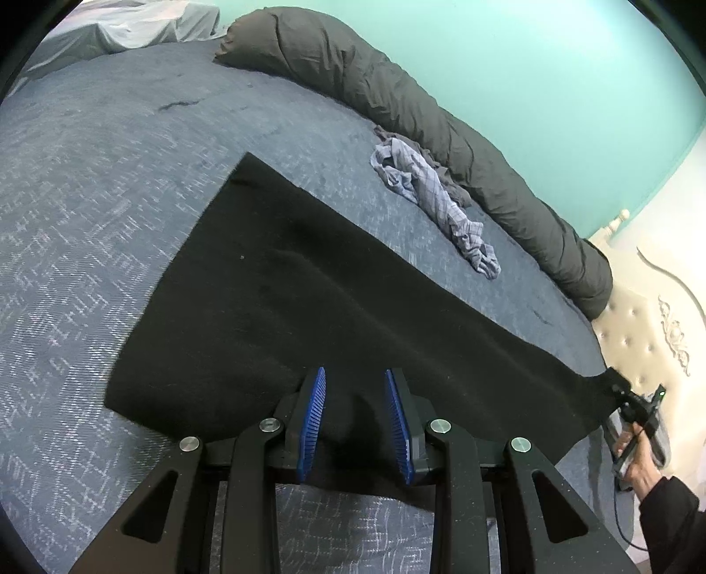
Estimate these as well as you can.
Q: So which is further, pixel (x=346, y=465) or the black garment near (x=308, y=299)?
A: the black garment near (x=308, y=299)
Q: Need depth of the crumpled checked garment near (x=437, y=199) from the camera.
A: approx. 15.9 inches
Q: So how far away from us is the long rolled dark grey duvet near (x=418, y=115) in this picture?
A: approx. 23.6 inches
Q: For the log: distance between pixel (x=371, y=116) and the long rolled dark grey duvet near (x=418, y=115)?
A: approx. 5.2 inches
